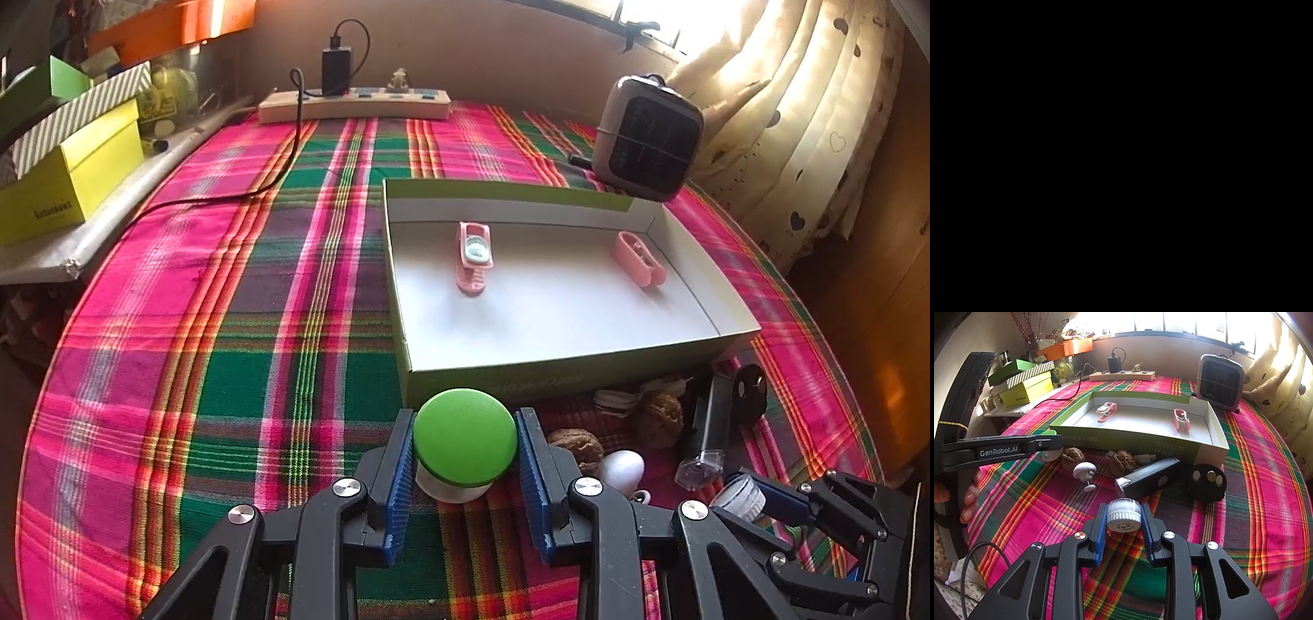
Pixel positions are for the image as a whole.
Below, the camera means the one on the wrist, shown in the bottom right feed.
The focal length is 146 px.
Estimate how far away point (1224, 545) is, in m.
0.099
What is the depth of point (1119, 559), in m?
0.105
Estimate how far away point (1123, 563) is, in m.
0.102
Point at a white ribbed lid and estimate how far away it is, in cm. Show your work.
Position in the image: (1123, 517)
Edge pixels: (1106, 515), (1141, 515)
Size in pixels = 1141 − 1106 = 35 px
Real size ≈ 2.6 cm
Depth = focal length × real size ÷ size in pixels = 146 × 2.6 ÷ 35 = 10.8 cm
